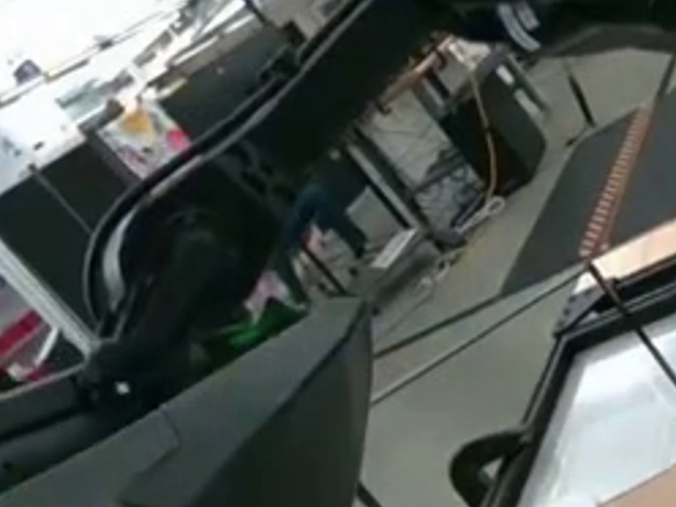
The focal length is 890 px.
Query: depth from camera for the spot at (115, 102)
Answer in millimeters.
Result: Approximately 4894 mm.
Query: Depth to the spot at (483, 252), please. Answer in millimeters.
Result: About 4057 mm from the camera.
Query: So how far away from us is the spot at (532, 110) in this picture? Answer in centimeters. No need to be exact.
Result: 483 cm.
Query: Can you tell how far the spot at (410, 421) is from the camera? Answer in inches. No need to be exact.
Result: Somewhere near 124 in.
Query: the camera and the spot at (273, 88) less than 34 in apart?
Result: Yep
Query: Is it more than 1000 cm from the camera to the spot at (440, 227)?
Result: Nope
